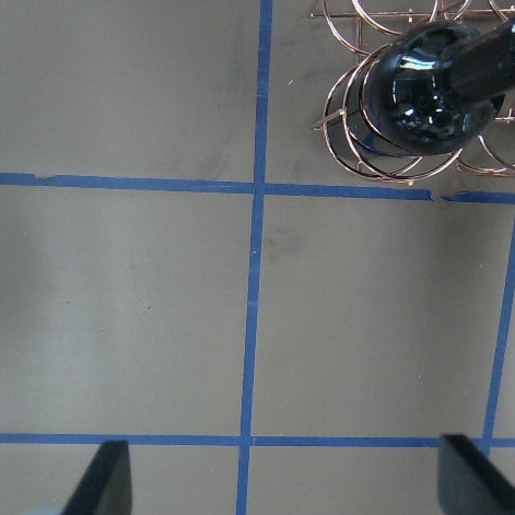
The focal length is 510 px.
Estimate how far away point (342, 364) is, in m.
0.475
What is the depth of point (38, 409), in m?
0.468
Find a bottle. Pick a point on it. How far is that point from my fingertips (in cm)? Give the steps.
Where the fingertips would meet: at (281, 449), depth ≈ 16.0 cm
Bottle: at (431, 93), depth ≈ 25.7 cm
Forward = object depth − fingertip depth = 25.7 − 16.0 = 9.7 cm
Right of the fingertips ≈ 8.3 cm
Down from the fingertips ≈ -14.5 cm
Total distance = √(forward² + right² + down²) = √(9.7² + 8.3² + (-14.5)²) = 19.3 cm
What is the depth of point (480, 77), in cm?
21.9
